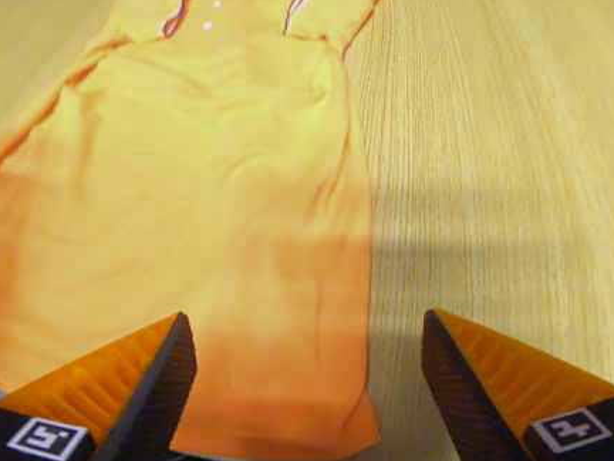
Query: Okay, the spot at (80,293) versus the spot at (476,110): which one's closer to the camera?
Options: the spot at (476,110) | the spot at (80,293)
Result: the spot at (80,293)
Query: Tell me how far into the scene the spot at (174,161) sits, measured from the camera.
Options: 50.6 cm | 29.3 cm | 87.5 cm
Result: 29.3 cm
Query: The spot at (158,370) and the spot at (192,91): which one is nearer to the camera?
Options: the spot at (158,370) | the spot at (192,91)
Result: the spot at (158,370)
Query: Tell me the distance between the spot at (451,246) and the spot at (80,293).
Options: 56.2 cm | 21.5 cm | 34.8 cm
Result: 21.5 cm
